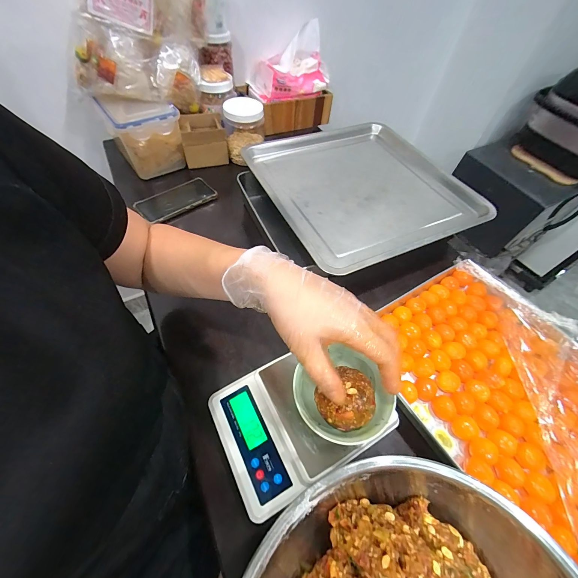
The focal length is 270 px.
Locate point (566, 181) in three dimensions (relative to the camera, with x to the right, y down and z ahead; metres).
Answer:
(1.013, -0.392, 1.001)

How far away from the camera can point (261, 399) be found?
0.352 meters

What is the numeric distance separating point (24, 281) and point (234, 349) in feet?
0.949

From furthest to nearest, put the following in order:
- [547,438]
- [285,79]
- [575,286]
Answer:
[575,286], [285,79], [547,438]

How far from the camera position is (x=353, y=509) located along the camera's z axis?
281mm

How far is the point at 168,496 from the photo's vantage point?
11.89 inches

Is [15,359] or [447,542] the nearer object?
[15,359]

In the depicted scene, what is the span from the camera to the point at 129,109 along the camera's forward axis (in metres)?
0.583

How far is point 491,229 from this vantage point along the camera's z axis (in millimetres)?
1090

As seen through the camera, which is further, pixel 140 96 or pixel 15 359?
pixel 140 96

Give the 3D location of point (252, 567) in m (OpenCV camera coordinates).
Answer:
(-0.028, 0.218, 0.215)

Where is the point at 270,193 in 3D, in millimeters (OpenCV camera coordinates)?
(-36, -183, 522)

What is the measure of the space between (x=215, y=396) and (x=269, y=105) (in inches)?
30.59

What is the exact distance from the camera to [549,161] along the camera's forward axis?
1.008m

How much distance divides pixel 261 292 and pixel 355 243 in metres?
0.294

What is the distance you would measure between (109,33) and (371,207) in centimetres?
61.1

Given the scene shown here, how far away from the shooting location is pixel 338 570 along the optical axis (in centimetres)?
24.9

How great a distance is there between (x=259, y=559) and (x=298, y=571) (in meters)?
0.103

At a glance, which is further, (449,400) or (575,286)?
(575,286)

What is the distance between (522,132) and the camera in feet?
3.355

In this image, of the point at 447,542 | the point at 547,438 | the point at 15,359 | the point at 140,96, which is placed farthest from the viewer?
the point at 140,96

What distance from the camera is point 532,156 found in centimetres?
103.1

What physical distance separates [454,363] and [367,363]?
17.3cm
